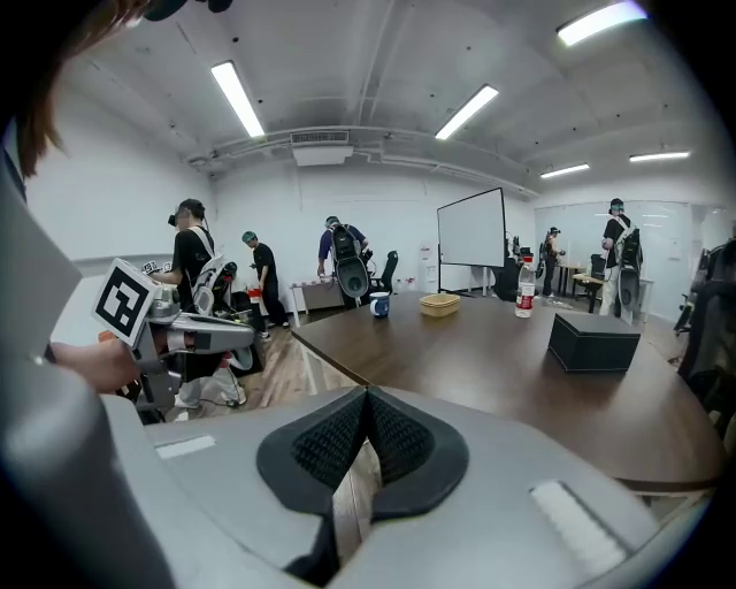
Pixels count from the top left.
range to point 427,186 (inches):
143
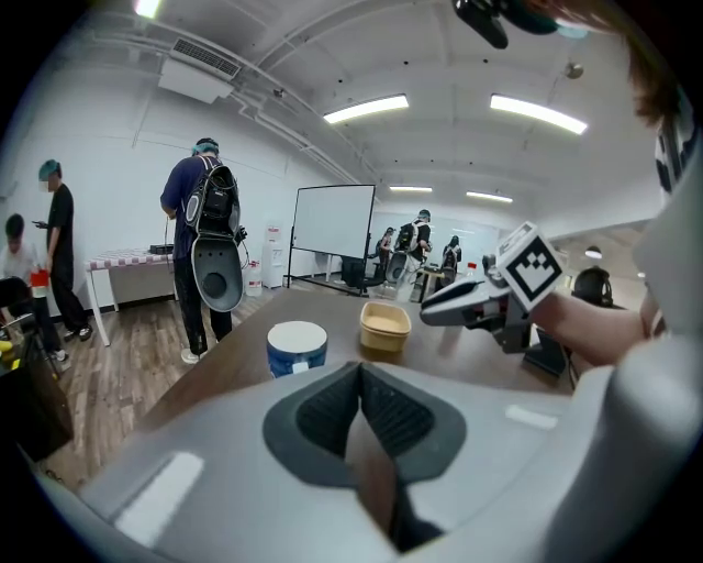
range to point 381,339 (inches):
14
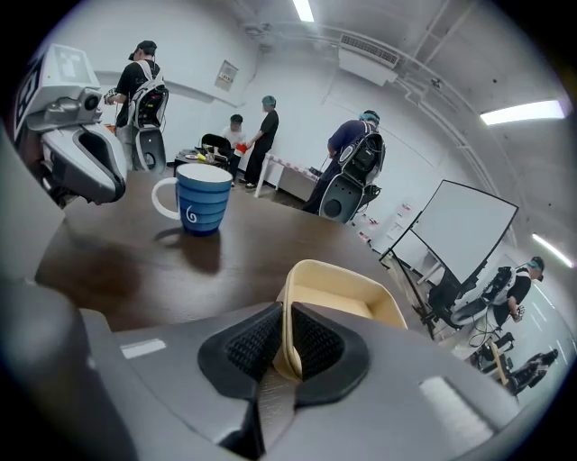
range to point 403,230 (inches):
94
